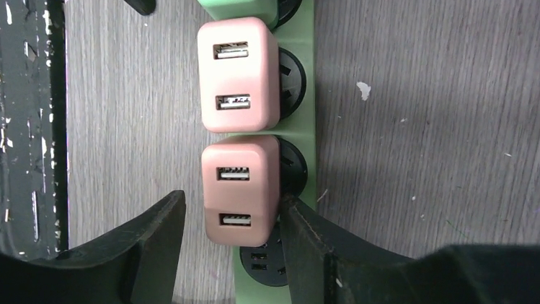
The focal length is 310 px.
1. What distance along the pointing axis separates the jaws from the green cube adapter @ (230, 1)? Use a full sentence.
In the pointing direction, the distance still to close between the jaws and the green cube adapter @ (230, 1) is 3.4 centimeters.
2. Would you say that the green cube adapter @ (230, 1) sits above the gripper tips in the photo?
Yes.
